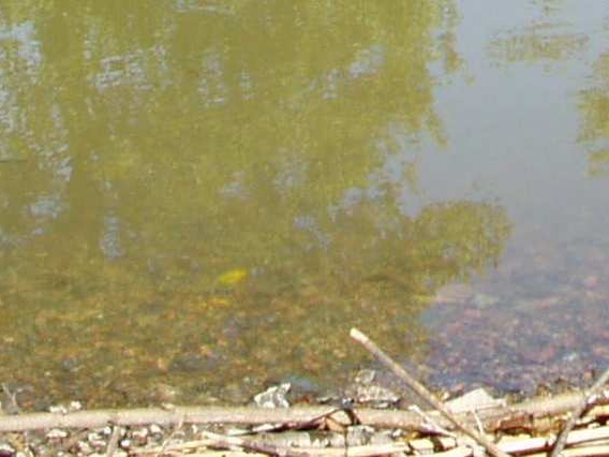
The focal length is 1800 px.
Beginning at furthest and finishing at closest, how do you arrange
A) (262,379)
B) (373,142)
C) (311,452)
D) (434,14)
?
(434,14) → (373,142) → (262,379) → (311,452)

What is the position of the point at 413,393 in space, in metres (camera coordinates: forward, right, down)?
(4.10, 0.25, 0.37)

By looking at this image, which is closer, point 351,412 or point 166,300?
point 351,412

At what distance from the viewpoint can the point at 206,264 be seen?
501 cm

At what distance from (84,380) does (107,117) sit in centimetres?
231

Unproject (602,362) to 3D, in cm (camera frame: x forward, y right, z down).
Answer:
(427, 71, 32)

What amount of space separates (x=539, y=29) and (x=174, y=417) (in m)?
4.49

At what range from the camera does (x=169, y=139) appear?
6195mm

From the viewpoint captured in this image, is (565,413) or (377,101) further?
(377,101)

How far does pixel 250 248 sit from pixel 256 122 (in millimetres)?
1285

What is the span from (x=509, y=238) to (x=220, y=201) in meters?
0.93

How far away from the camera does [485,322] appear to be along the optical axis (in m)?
4.54

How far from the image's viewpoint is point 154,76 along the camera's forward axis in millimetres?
7039

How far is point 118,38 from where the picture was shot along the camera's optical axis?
25.3 feet

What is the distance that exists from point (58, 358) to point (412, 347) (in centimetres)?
84

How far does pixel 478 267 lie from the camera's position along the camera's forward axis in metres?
4.90

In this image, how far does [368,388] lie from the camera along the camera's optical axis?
13.6 ft

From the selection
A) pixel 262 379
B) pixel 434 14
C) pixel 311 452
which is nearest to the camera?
pixel 311 452

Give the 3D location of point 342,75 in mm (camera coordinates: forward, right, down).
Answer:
(6945, 148, -583)

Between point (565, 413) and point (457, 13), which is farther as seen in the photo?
point (457, 13)

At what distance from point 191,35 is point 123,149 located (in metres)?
1.66

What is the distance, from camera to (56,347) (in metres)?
4.51

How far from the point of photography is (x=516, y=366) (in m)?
4.27
